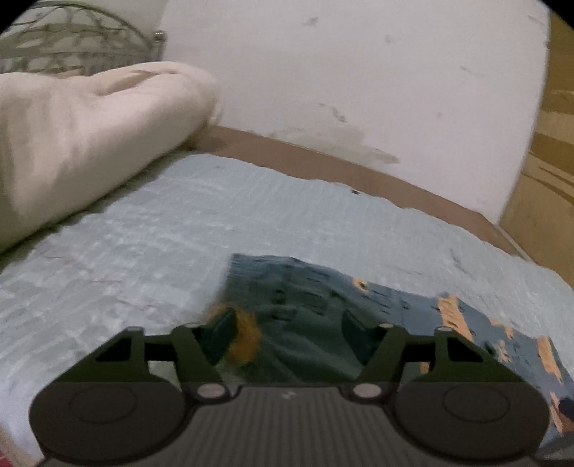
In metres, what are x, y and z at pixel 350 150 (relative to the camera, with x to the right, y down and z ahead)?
(0.312, -0.512, 1.299)

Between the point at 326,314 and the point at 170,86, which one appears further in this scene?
the point at 170,86

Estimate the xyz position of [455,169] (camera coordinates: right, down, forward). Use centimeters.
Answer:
(88.9, -42.7, 119.3)

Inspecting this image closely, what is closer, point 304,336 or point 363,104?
point 304,336

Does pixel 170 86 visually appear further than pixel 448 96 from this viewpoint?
No

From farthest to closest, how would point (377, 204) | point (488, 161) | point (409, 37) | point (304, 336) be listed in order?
point (488, 161) > point (409, 37) > point (377, 204) > point (304, 336)

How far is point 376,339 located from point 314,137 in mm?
1363

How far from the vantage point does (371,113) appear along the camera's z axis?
3.879 feet

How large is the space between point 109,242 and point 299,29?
4.601ft

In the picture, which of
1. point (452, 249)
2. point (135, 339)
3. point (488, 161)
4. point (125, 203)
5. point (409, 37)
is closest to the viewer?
point (135, 339)

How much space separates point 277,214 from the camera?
40.1cm

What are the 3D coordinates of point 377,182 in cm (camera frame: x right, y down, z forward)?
(35.8, -27.1, 102.8)

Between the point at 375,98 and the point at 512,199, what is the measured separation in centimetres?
98.0

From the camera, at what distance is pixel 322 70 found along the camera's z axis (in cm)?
113.1

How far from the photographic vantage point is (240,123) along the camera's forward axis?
135.4 cm

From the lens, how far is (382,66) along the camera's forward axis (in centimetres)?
104.9

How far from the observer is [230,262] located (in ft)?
0.717

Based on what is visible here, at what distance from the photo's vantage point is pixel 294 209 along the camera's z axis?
432mm

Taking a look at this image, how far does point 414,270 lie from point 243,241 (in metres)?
0.242

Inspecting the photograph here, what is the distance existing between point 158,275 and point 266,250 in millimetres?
128

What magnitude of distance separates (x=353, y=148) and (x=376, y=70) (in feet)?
1.465

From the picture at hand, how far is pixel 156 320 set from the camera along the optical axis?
184 millimetres

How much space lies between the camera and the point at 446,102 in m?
1.046
